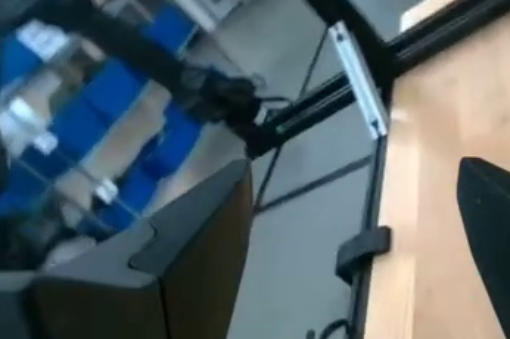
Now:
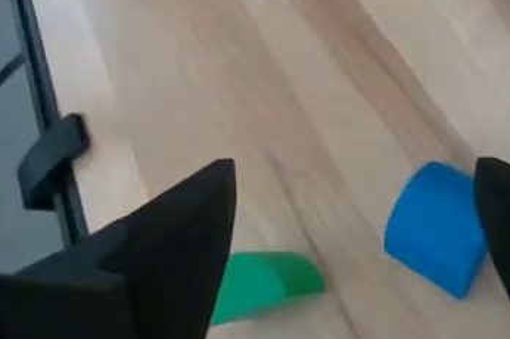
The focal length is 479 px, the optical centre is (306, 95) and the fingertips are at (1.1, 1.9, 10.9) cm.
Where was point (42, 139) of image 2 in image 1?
[360, 234]
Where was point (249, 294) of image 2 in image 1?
out of view
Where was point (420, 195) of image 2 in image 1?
out of view
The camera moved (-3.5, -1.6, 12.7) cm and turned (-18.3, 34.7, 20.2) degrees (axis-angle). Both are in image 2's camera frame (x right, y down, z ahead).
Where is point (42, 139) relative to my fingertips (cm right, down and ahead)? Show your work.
Match in image 1: (360, 234)
Lens distortion: small, but the parallax is too slight for a reliable depth
Depth by eye ≈ 27.4 cm
Right of the camera ≈ -15.3 cm
Down from the camera ≈ 2.5 cm
Offset = (right, down, depth) - fingertips = (-15.3, 2.5, 27.4) - (1.1, 1.9, 10.9) = (-16.4, 0.6, 16.5) cm
If I closed now, would that point be between the fingertips? no
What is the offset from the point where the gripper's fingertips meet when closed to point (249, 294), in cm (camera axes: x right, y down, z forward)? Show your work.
Match in image 1: out of view, so can't triangulate
Depth by eye ≈ 16.3 cm
Right of the camera = (x - centre x) · depth / focal length = (249 - 306) · 16.3 / 479 = -1.9 cm
Down from the camera = (y - centre y) · depth / focal length = (294 - 95) · 16.3 / 479 = 6.8 cm
Offset = (right, down, depth) - fingertips = (-1.9, 6.8, 16.3) - (1.1, 1.9, 10.9) = (-3.0, 4.9, 5.4) cm
If I closed now, would that point be between the fingertips? no
